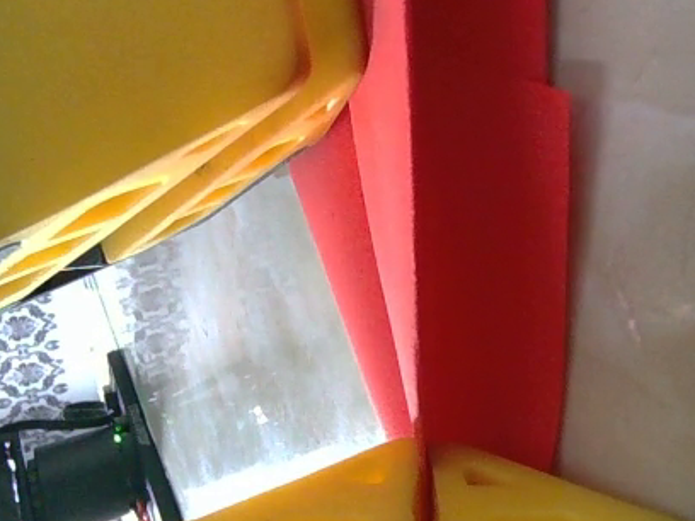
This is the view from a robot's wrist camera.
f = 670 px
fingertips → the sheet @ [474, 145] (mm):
47
